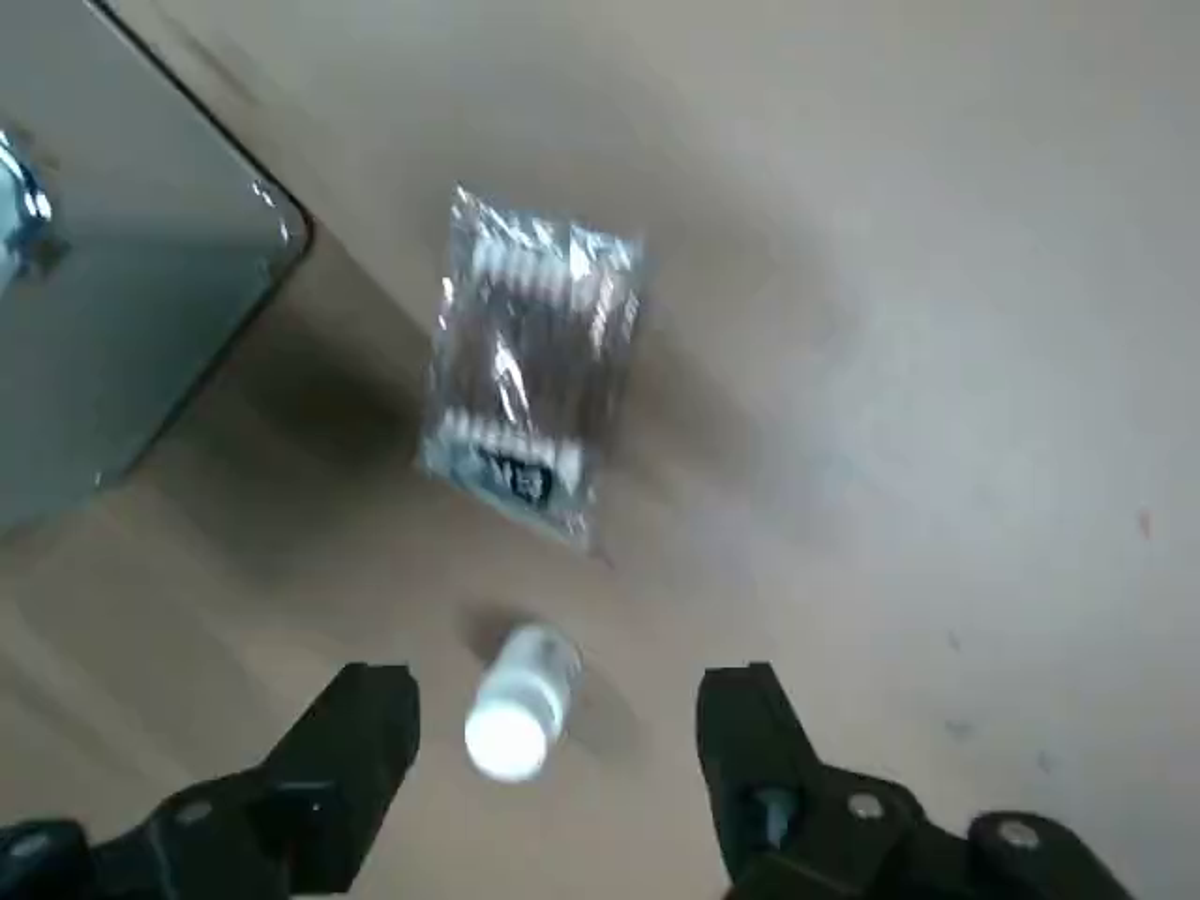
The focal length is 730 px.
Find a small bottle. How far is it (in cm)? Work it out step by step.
Pixel: (522, 702)
Edges: (481, 683), (564, 724)
Size in pixels = √((564 - 481)² + (724 - 683)²) = 93 px
Actual size ≈ 3.3 cm
Depth = focal length × actual size / size in pixels = 730 × 3.3 / 93 = 25.9 cm
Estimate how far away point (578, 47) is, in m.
0.249
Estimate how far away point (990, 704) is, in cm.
28.0
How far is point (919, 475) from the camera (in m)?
0.264
